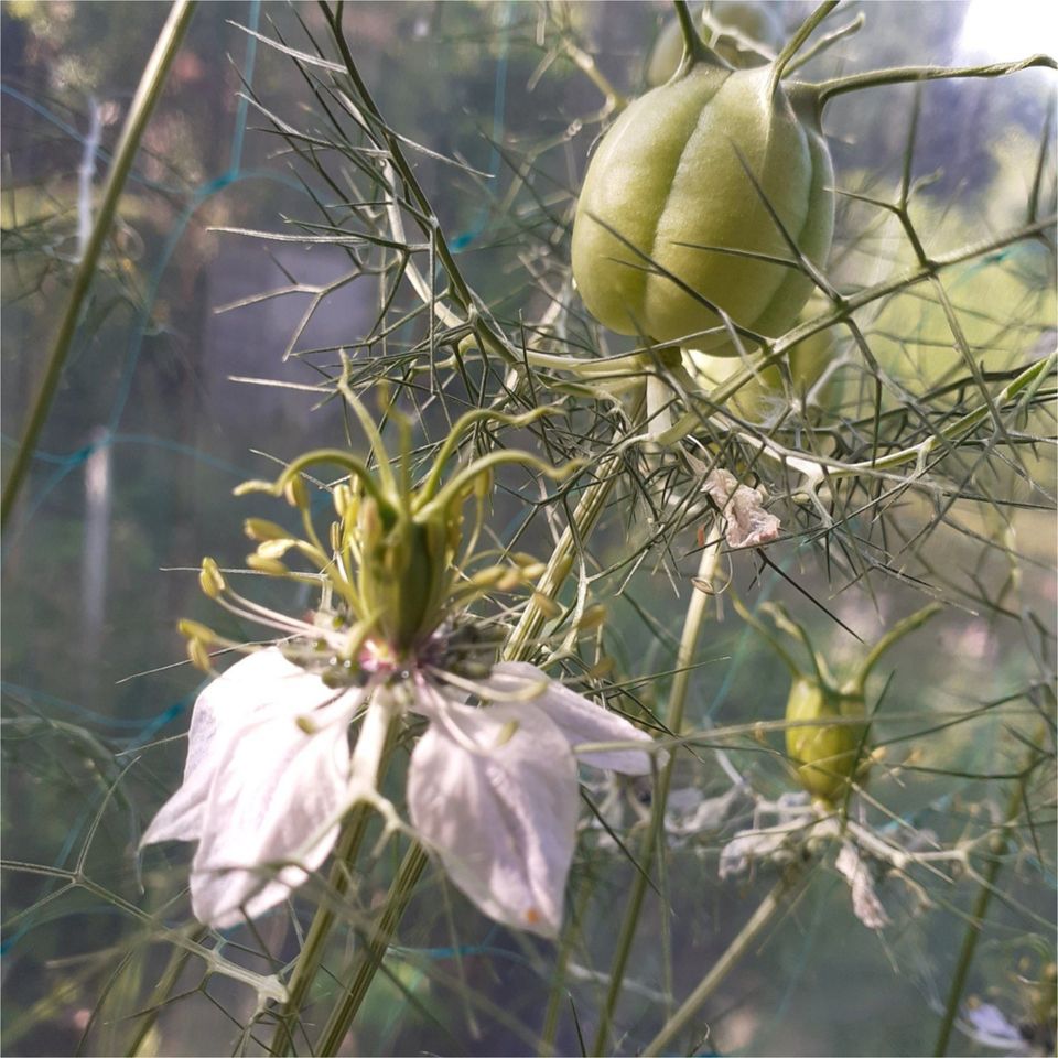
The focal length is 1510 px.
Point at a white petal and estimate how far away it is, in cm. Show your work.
Position in the image: (498, 809)
Edges: (463, 705), (540, 935)
Size in the image = √((540 − 463)² + (935 − 705)²) = 243 px
True size ≈ 1.8 cm
Distance = focal length × true size / size in the image = 1510 × 1.8 / 243 = 11.2 cm
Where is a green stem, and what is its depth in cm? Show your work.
Position in the image: (511, 652)
Edges: (322, 1049), (639, 401)
Size in the image = √((639 − 322)² + (1049 − 401)²) = 721 px
True size ≈ 6.7 cm
Distance = focal length × true size / size in the image = 1510 × 6.7 / 721 = 14.0 cm
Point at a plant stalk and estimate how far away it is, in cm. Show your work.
Position in the image: (320, 930)
Edges: (276, 1054), (364, 805)
Size in the image = √((364 − 276)² + (1054 − 805)²) = 264 px
True size ≈ 2.2 cm
Distance = focal length × true size / size in the image = 1510 × 2.2 / 264 = 12.6 cm
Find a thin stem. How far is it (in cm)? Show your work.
Position in the image: (568, 550)
Edges: (510, 660), (643, 400)
Size in the image = √((643 − 510)² + (660 − 400)²) = 292 px
True size ≈ 2.8 cm
Distance = focal length × true size / size in the image = 1510 × 2.8 / 292 = 14.5 cm
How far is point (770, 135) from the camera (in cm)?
13.6
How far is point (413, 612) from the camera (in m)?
0.122
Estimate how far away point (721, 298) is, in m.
0.138
